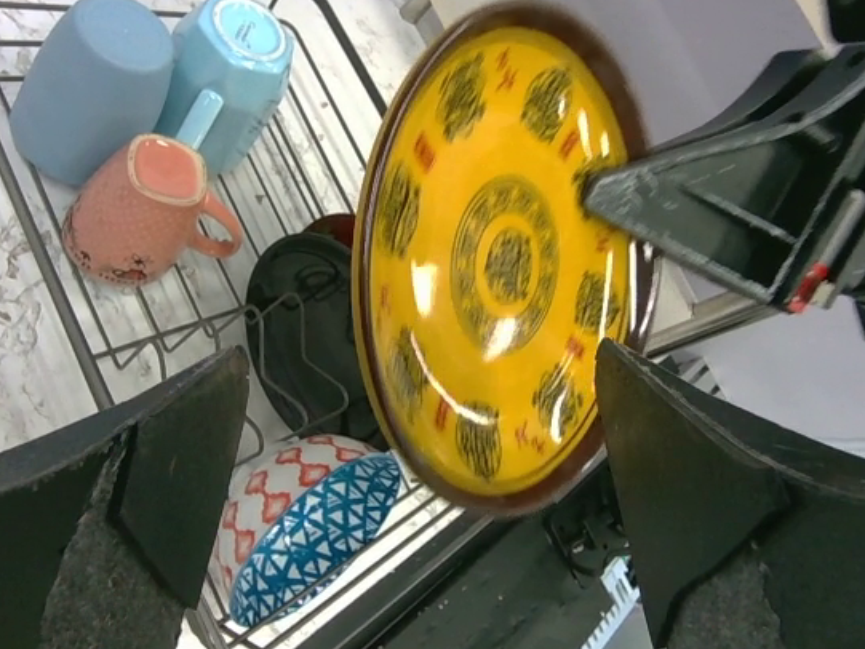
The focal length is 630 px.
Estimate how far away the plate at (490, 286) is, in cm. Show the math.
True size ≈ 13.9 cm
Edge pixels: (485, 9), (516, 511)
Apparent size = √((516 - 485)² + (511 - 9)²) = 503 px
Depth = focal length · true size / apparent size = 630 · 13.9 / 503 = 17.4 cm
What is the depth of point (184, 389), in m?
0.113
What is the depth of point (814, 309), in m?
0.728
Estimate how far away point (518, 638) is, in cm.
48.5
